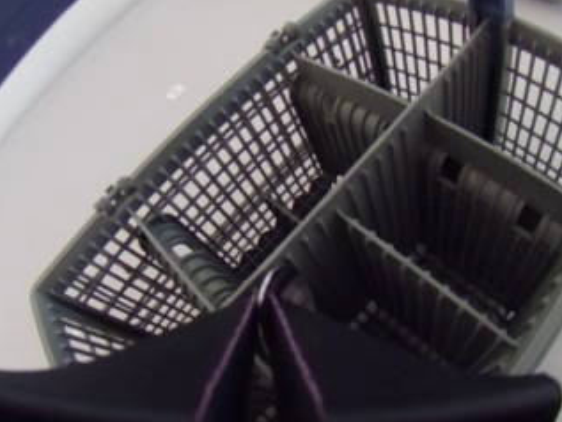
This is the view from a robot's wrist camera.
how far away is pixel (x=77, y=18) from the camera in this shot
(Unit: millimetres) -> 493
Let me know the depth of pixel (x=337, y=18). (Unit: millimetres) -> 176
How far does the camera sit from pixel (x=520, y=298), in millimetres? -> 156
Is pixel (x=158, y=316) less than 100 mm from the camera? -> no
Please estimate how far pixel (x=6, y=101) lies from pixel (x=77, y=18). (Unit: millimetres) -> 162
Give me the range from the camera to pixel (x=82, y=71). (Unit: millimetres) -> 481
